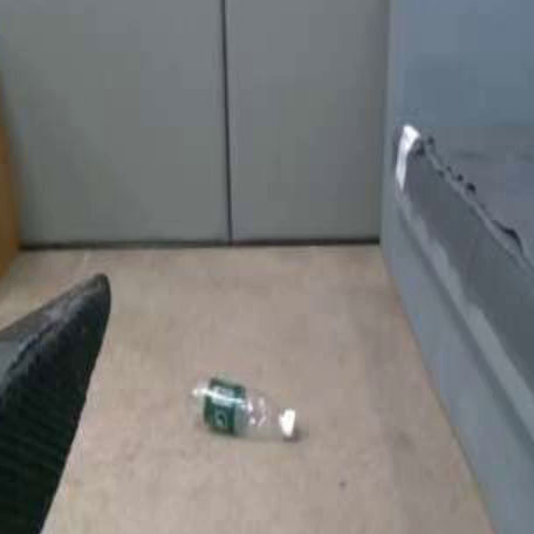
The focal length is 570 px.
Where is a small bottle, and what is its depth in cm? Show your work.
Position in the image: (233, 410)
Edge pixels: (195, 400), (296, 425)
Size in pixels = √((296 - 195)² + (425 - 400)²) = 104 px
Actual size ≈ 17.9 cm
Distance = focal length · actual size / size in pixels = 570 · 17.9 / 104 = 98.1 cm
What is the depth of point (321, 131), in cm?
160.7
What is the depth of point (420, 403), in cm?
107.7
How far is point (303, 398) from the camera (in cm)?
107.6
